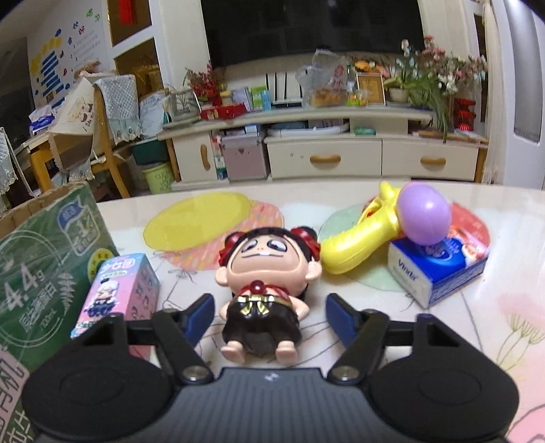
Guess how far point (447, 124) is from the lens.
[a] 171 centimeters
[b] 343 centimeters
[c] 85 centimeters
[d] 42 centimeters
[c]
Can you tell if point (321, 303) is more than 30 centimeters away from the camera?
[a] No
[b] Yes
[a]
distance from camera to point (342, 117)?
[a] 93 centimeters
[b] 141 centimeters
[a]
